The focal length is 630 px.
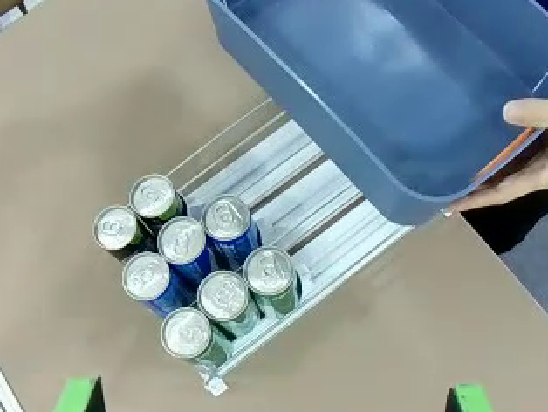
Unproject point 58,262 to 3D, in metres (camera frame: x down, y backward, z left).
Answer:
(0.075, -0.808, 0.289)

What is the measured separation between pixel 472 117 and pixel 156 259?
0.344m

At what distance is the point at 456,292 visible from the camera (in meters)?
0.742

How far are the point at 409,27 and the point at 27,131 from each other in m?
0.584

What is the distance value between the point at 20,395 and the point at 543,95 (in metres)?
0.708

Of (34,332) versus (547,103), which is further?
(34,332)

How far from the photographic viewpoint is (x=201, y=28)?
3.002 ft

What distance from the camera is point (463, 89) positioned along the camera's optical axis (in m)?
0.569

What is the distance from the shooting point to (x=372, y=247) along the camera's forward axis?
765mm

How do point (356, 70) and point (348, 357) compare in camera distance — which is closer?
point (356, 70)

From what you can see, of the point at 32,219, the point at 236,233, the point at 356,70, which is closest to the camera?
the point at 356,70

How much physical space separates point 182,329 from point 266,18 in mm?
319

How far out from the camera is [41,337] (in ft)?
2.538

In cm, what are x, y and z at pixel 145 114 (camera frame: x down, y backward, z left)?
(-13.0, -87.3, 18.1)

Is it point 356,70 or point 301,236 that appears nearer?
point 356,70

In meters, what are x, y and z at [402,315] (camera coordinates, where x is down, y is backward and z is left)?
(0.131, -0.739, -0.155)

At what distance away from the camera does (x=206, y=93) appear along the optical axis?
875mm

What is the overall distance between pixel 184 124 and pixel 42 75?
0.847ft

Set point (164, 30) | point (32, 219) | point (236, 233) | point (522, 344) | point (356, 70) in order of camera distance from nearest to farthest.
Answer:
point (356, 70) → point (236, 233) → point (522, 344) → point (32, 219) → point (164, 30)

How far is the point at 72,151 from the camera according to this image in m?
0.865

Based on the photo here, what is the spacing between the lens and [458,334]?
28.52 inches

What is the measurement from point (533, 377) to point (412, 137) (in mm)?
356

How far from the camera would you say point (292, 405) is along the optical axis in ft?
2.344
